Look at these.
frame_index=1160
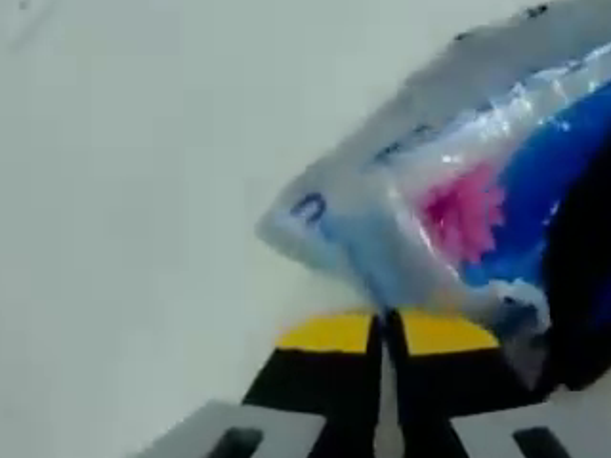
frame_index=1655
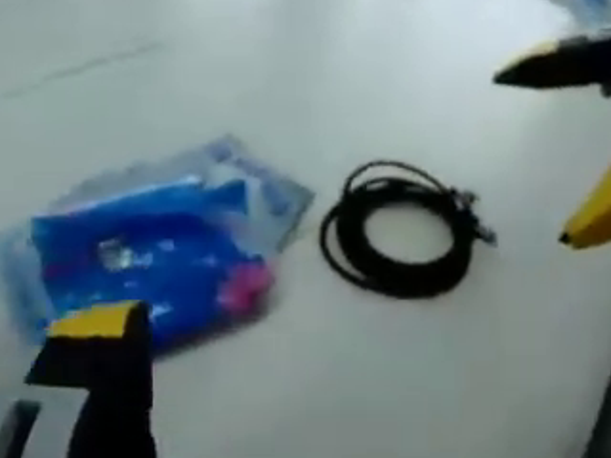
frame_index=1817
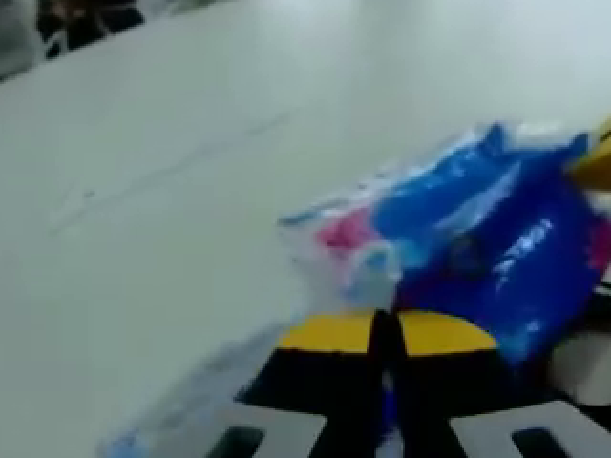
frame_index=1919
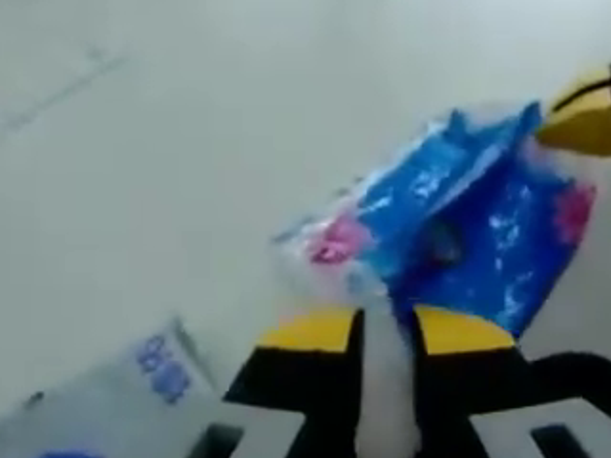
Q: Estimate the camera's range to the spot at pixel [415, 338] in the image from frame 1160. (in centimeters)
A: about 10.2cm
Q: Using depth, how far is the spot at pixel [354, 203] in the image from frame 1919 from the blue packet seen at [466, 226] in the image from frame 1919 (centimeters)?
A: about 5.5cm
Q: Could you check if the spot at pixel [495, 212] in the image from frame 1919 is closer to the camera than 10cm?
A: no
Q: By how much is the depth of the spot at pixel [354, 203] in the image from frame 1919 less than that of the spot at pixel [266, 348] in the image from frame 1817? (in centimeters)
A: 4.8cm
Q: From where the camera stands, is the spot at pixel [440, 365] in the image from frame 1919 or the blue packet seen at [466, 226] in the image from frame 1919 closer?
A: the spot at pixel [440, 365] in the image from frame 1919
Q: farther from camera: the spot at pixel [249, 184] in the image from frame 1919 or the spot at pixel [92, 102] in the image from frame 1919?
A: the spot at pixel [92, 102] in the image from frame 1919
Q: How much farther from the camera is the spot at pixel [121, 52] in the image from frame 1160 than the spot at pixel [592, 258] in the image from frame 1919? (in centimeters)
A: 3.6cm
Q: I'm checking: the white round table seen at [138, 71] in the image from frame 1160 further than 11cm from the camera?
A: yes
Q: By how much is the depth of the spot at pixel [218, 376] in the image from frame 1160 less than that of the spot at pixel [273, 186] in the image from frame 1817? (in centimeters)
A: 20.4cm
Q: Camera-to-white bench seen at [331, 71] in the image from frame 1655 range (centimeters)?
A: about 45.7cm
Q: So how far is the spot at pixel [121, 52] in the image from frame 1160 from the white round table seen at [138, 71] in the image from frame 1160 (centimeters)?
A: about 2.3cm
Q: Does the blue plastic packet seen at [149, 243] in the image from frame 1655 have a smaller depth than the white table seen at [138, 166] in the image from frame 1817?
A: yes
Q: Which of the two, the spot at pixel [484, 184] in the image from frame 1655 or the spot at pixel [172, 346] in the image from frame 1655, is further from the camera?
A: the spot at pixel [484, 184] in the image from frame 1655
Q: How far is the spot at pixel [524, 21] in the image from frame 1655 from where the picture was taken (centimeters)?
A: about 86.9cm
